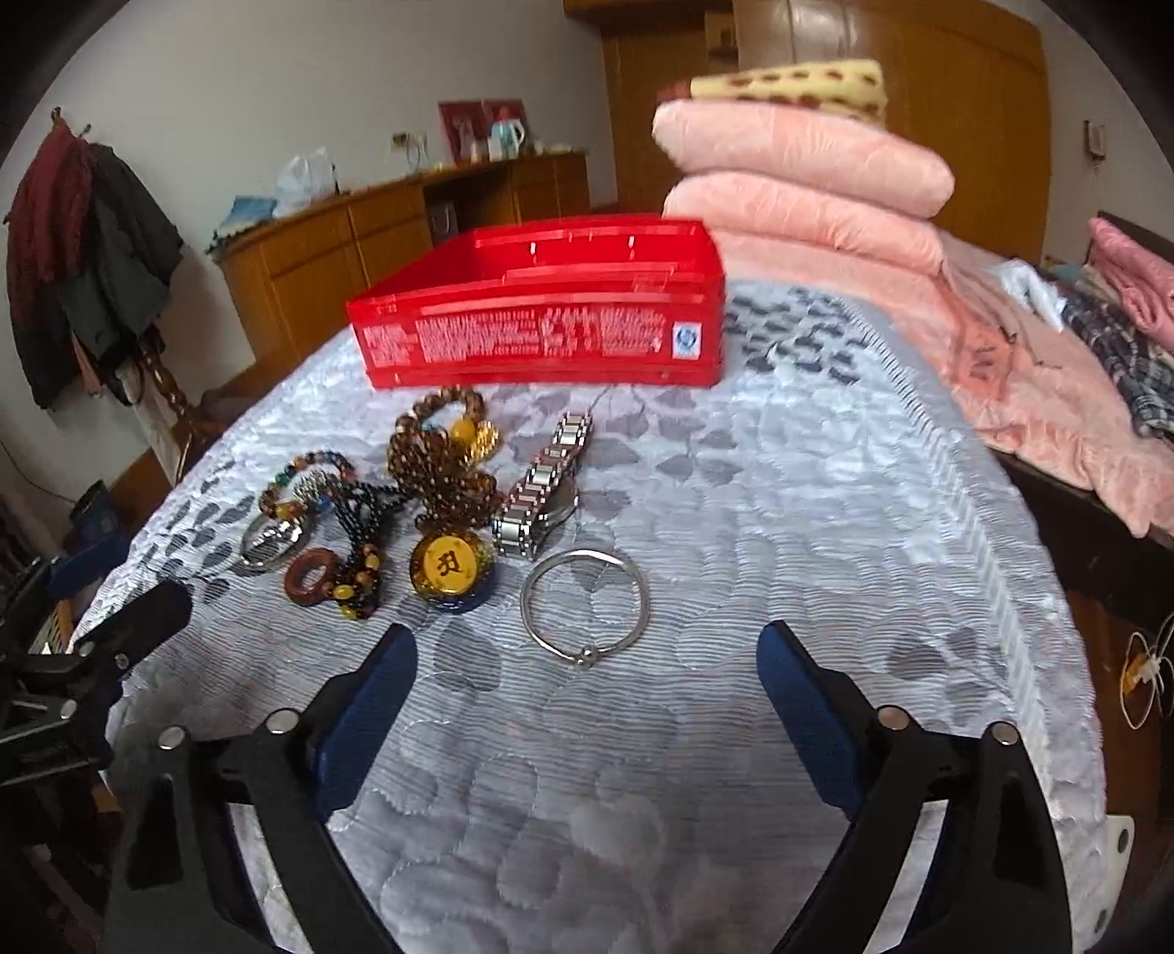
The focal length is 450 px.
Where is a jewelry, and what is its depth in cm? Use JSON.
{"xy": [588, 654], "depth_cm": 14.1}
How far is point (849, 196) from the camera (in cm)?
63.4
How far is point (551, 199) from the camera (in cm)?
215.8
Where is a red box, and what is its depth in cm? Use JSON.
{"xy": [596, 299], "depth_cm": 22.5}
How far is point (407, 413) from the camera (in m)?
0.265
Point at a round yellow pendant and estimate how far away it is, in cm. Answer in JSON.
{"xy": [450, 561], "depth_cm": 16.6}
